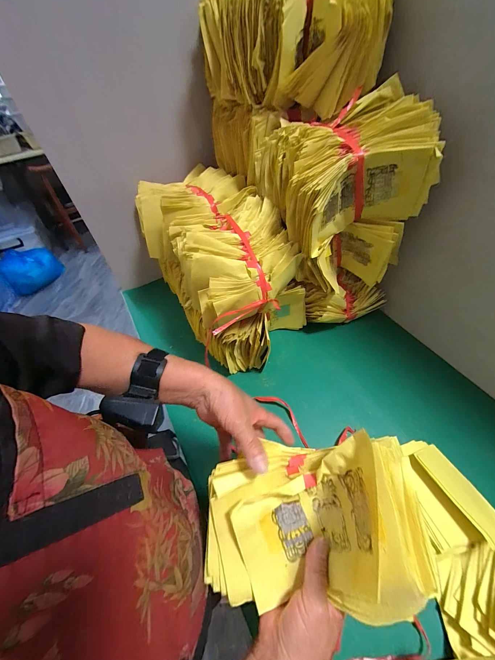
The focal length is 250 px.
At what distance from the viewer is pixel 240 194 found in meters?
0.484

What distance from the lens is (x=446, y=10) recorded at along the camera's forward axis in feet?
1.268

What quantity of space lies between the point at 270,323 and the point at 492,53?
2.054ft

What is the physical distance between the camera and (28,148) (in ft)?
5.411

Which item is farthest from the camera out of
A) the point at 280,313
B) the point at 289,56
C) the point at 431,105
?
the point at 280,313

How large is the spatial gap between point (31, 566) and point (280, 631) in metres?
0.250

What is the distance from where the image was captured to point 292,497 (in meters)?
0.300

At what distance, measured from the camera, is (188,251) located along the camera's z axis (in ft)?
1.399

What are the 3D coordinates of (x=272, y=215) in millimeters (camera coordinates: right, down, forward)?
(46, -213, 452)

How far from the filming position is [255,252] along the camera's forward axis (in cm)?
43.1

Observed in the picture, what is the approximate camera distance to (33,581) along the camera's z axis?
0.132 meters

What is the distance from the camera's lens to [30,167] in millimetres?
1699

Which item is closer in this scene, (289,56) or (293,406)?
(289,56)

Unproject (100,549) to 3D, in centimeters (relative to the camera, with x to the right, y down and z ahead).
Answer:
(-9.5, 14.1, 16.2)

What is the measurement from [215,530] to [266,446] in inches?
4.19

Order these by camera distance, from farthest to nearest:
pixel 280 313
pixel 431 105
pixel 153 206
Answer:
pixel 280 313 → pixel 153 206 → pixel 431 105

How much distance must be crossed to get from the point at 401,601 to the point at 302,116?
0.692 metres

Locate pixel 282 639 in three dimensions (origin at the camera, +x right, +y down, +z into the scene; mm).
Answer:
(34, 294, 242)

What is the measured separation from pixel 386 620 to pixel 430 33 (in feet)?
2.648

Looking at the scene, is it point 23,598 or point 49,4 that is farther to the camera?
point 49,4

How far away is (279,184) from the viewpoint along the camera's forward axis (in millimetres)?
443

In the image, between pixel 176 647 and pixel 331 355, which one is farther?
pixel 331 355

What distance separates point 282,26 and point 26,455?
0.572 m
